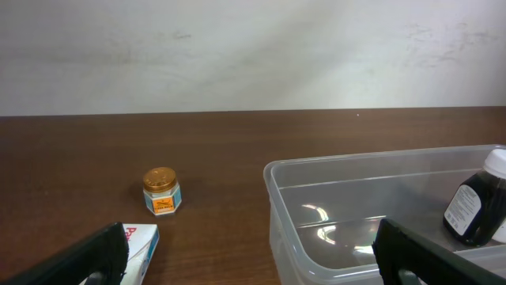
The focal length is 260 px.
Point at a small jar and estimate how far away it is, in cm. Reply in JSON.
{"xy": [162, 190], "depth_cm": 30.5}
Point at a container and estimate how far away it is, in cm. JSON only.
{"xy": [334, 193], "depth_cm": 29.6}
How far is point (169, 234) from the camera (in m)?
0.300
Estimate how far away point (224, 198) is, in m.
0.358
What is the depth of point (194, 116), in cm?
59.0
